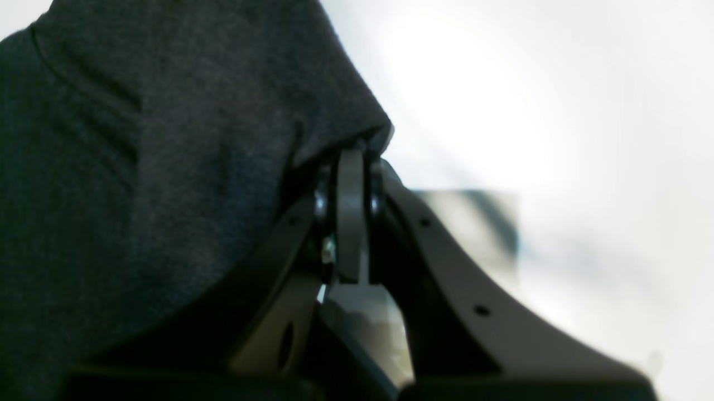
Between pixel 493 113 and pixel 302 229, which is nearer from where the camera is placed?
pixel 302 229

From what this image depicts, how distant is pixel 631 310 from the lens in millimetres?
111

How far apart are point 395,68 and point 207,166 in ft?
0.276

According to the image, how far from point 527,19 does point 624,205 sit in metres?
0.076

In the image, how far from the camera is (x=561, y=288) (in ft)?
0.377

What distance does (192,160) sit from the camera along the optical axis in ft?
0.402

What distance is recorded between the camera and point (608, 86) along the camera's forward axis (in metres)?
0.106

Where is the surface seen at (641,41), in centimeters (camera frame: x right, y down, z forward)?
(9.7, -5.5, 10.3)

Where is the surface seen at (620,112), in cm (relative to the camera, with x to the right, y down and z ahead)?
(9.2, -3.1, 10.6)

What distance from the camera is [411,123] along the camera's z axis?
4.73 inches

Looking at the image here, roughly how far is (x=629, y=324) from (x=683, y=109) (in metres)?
0.078

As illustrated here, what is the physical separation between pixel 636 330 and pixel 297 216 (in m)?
0.130

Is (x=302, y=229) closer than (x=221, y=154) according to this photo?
Yes

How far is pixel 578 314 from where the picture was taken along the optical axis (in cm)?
11.4

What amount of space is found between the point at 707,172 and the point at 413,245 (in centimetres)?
11.0

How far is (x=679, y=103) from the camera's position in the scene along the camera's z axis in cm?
10.2

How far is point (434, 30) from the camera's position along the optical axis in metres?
0.116

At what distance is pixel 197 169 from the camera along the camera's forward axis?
0.123 metres

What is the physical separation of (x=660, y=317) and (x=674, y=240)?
2.9cm

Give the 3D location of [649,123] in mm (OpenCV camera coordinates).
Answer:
(101, -27, 105)
